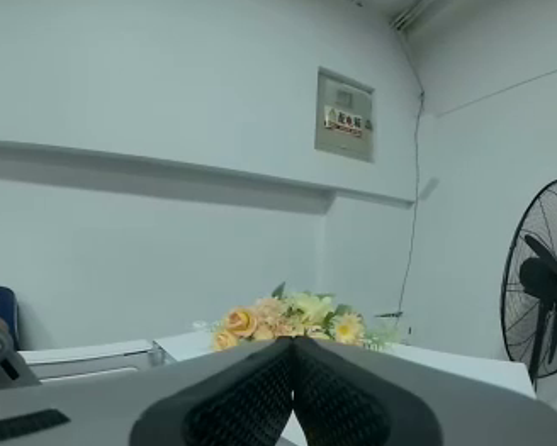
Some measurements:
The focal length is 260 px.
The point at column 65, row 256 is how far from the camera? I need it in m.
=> The camera is 1.058 m from the point at column 65, row 256.
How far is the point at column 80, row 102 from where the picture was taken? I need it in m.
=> Maybe 0.963 m.
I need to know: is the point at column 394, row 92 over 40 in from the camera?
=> yes
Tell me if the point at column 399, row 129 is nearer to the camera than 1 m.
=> no
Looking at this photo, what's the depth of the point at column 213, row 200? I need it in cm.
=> It's roughly 134.1 cm from the lens.
